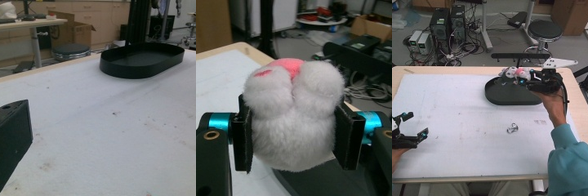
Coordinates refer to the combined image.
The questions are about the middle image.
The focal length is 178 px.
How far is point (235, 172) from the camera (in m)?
0.298
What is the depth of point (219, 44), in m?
2.029
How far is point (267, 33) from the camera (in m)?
1.439
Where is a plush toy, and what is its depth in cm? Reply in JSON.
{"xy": [293, 118], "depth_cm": 8.4}
